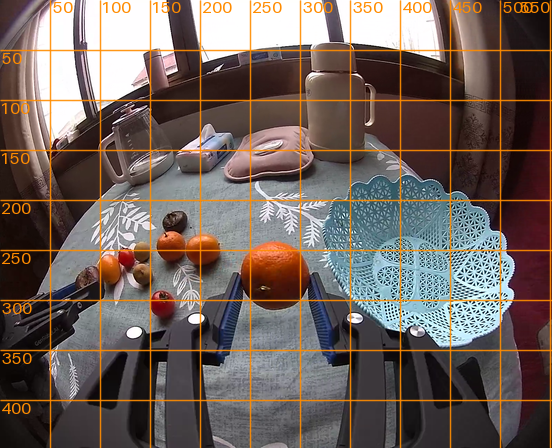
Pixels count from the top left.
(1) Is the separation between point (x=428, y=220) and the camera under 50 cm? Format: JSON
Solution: {"answer": true}
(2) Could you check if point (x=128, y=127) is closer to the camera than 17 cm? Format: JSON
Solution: {"answer": false}
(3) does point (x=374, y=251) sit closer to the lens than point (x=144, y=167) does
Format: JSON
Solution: {"answer": true}
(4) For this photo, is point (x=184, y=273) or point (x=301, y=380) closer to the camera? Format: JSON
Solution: {"answer": "point (x=301, y=380)"}
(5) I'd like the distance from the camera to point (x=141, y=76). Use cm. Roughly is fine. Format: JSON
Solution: {"answer_cm": 58}
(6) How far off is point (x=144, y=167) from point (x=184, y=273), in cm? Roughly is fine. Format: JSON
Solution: {"answer_cm": 39}
